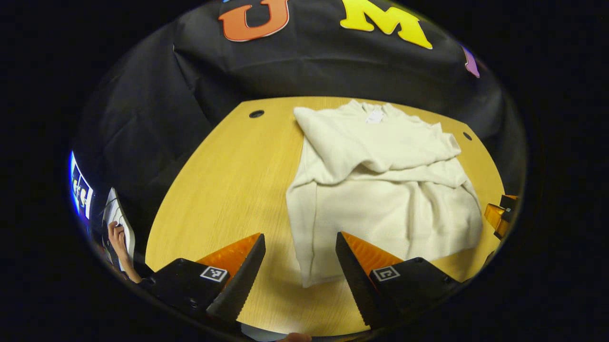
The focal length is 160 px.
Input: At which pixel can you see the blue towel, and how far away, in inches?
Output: This image doesn't seem to have a blue towel in it.
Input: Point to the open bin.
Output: I don't see any open bin in this image.
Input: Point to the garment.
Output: 380,190
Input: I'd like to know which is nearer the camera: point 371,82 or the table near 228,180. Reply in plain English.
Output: Pretty sure it's the table near 228,180.
